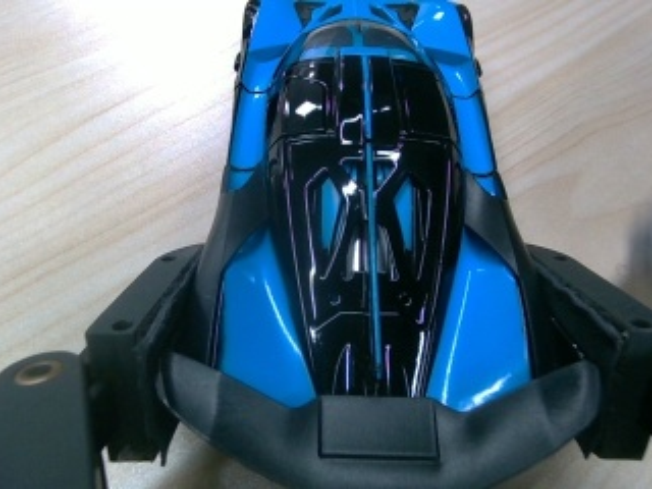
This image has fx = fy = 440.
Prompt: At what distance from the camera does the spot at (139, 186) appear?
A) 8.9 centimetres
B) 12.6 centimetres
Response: B

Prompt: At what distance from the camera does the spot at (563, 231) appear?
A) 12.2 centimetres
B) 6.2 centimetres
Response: A

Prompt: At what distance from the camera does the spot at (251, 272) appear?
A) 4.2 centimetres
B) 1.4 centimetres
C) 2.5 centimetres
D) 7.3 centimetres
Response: D

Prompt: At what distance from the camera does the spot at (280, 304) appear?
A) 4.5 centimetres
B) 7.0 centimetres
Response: B

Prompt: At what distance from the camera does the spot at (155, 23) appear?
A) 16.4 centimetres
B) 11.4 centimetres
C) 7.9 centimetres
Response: A

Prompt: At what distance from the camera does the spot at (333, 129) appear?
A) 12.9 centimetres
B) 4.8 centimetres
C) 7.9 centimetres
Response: C

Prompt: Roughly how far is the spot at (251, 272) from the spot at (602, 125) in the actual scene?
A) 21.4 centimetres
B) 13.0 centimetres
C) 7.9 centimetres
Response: B

